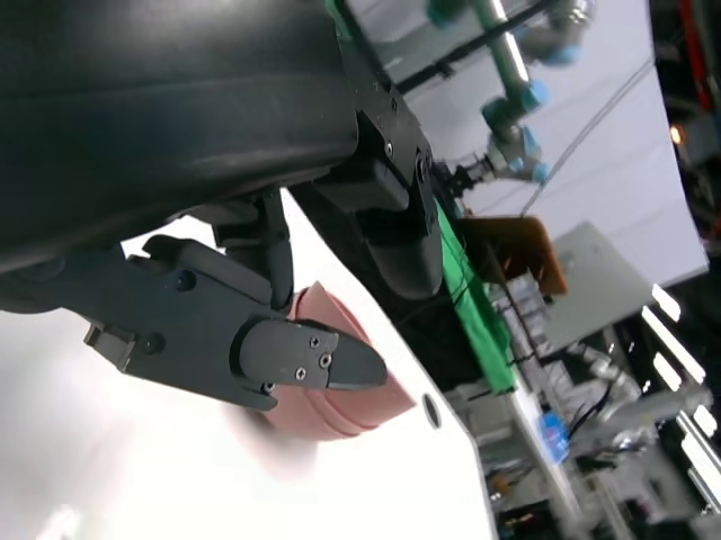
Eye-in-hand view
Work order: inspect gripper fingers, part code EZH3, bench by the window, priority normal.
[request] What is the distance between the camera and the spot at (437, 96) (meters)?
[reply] 2.26m
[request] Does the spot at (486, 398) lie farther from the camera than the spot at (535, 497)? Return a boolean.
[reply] False
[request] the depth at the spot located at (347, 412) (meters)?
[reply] 0.29m
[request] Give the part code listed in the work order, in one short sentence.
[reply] The part code is EZH3.
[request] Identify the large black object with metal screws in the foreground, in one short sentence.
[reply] It is a robot gripper with jointed fingers.
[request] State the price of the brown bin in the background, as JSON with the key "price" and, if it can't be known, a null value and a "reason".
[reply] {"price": null, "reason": "The photo doesn't show what the bin cost."}
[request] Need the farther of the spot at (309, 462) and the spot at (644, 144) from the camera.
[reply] The spot at (644, 144)
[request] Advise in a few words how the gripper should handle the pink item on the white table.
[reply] Grip the rim gently, lift slowly.
